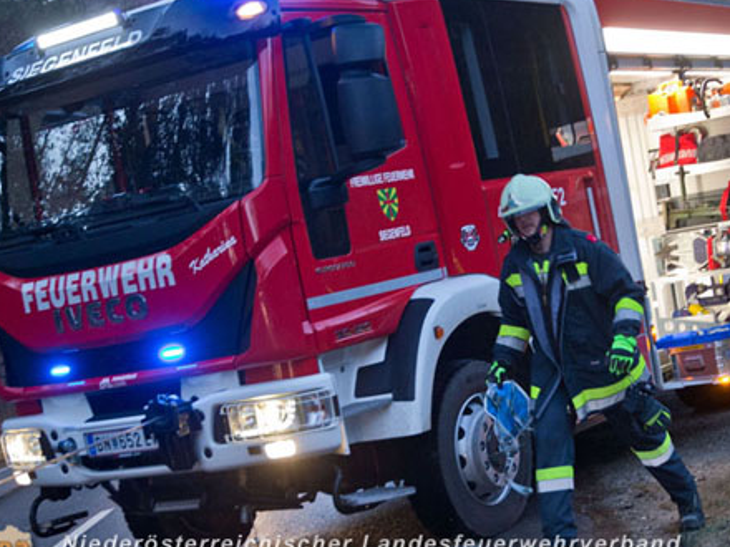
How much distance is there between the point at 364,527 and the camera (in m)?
7.11

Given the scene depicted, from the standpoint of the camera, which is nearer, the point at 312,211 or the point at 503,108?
the point at 312,211

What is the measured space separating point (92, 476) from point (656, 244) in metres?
5.86

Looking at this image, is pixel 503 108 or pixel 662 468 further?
pixel 503 108

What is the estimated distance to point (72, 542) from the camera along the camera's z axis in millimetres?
8248

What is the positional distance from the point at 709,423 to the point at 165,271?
5221 millimetres

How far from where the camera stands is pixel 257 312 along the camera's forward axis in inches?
201

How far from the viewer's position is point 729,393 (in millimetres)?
9224

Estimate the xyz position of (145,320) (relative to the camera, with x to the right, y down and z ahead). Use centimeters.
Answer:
(-104, 22, 536)

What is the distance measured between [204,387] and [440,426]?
50.1 inches

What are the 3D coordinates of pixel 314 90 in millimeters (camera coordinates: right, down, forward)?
(-238, -867, 5339)

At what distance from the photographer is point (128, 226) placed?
5423 mm

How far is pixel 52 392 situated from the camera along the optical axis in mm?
5759

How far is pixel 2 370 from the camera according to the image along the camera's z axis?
5.99m

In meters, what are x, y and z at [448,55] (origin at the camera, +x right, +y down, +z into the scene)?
(0.47, -1.21, 6.23)

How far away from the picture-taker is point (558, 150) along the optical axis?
6919 millimetres

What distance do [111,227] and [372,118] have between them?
1.38m

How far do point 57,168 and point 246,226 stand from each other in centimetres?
127

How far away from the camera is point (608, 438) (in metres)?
8.82

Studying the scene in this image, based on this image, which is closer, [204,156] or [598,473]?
[204,156]

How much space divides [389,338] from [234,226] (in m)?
1.06
